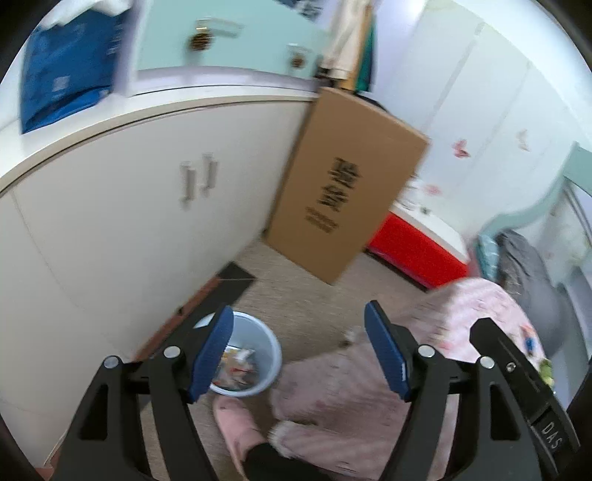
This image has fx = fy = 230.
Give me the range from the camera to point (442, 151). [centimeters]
114.0 centimeters.
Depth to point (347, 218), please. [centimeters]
93.5 centimeters.
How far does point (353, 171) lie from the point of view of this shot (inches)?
31.8 inches.
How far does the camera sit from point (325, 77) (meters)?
0.824 meters.
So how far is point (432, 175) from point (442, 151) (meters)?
0.184 meters.
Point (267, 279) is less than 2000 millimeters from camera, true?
Yes.
